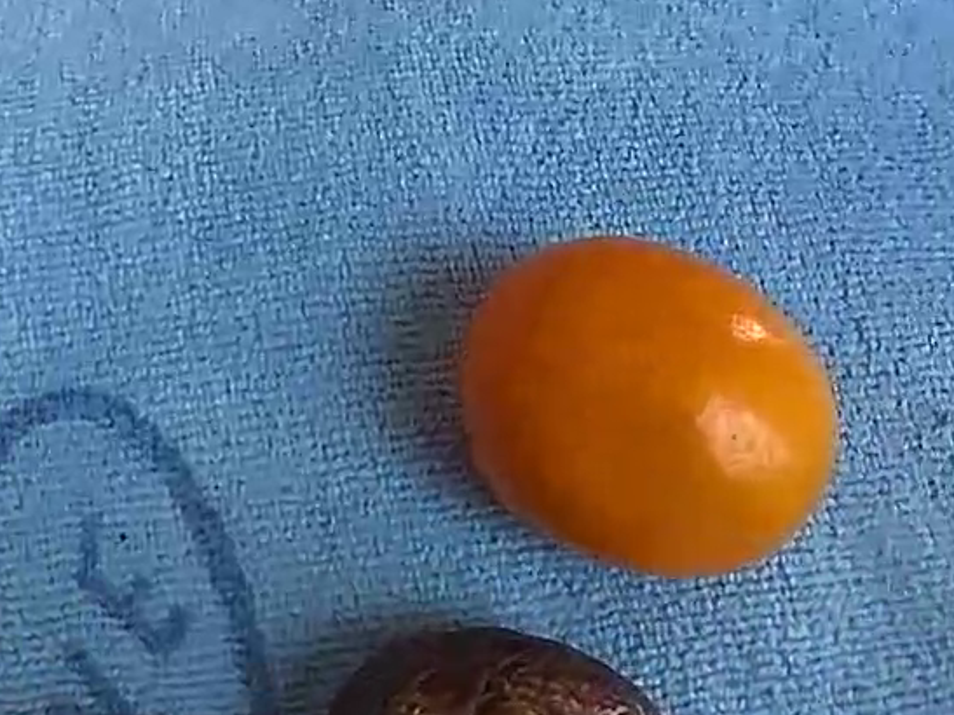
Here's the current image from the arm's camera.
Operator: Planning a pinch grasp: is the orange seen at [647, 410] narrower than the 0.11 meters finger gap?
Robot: yes
